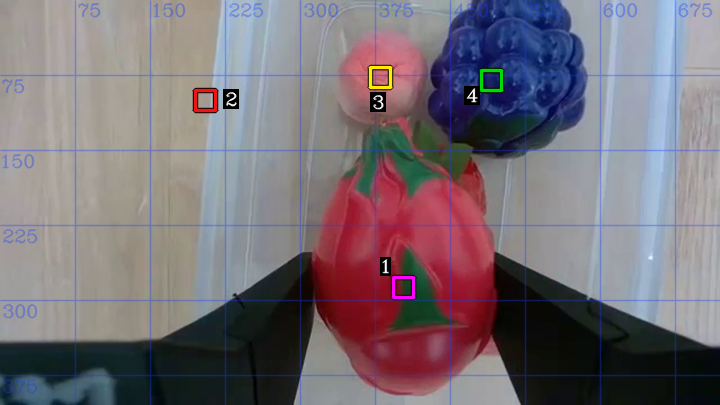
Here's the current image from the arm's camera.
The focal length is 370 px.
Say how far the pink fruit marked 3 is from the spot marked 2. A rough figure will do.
7 cm
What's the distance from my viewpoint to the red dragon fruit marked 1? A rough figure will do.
8 cm
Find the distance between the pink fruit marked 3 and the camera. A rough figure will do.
12 cm
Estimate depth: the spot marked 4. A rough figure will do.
10 cm
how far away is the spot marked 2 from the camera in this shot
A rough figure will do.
14 cm
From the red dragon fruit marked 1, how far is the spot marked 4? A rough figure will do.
6 cm
